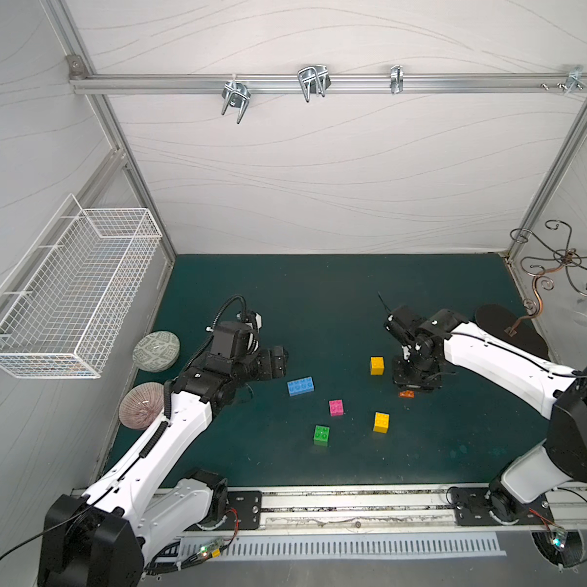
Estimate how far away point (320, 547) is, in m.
0.713
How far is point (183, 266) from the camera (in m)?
1.213
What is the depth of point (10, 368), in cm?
58.4
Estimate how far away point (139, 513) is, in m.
0.425
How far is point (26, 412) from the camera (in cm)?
67.5
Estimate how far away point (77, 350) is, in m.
0.547
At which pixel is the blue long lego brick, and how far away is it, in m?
(297, 387), 0.916 m
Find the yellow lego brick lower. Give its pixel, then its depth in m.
(381, 421), 0.835 m
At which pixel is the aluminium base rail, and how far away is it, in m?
(586, 507), 0.683 m
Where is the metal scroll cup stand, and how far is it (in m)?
(546, 266), 0.816 m
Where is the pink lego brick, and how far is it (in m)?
(336, 406), 0.880 m
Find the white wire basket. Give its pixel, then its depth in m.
(56, 310), 0.693 m
